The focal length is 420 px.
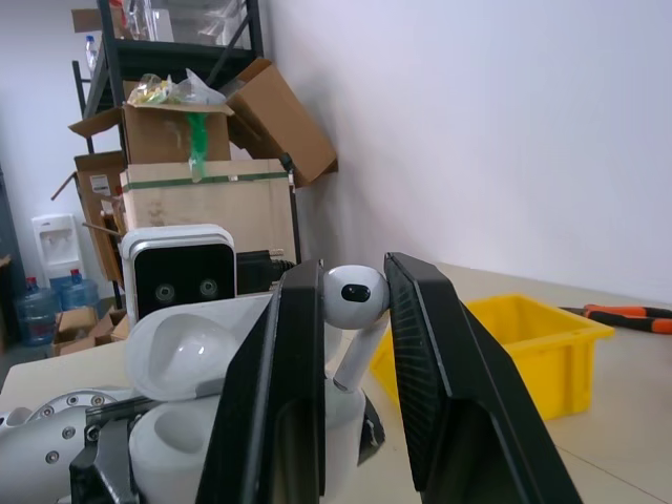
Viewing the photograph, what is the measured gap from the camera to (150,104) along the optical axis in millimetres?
934

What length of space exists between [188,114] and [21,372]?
2.192 feet

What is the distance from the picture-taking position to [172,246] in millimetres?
181

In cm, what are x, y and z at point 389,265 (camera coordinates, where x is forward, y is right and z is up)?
(10.0, 1.4, -0.4)

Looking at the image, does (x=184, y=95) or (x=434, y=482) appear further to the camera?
(x=184, y=95)

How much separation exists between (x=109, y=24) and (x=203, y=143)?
0.500 meters

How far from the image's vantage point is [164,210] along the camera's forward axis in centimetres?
101.8

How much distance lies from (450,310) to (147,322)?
9.2 cm

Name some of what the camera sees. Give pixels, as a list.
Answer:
- metal shelf rack (169,51)

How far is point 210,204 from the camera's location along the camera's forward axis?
1083 mm

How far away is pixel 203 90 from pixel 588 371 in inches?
38.50

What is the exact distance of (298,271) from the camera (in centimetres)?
8.9

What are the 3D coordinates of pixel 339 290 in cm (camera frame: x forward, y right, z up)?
(9.3, 0.2, -0.9)

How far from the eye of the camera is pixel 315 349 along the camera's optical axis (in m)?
0.064

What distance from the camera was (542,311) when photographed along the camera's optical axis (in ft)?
1.498

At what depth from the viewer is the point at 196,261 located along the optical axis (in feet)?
0.611

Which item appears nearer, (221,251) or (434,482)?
(434,482)

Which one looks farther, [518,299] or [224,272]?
[518,299]
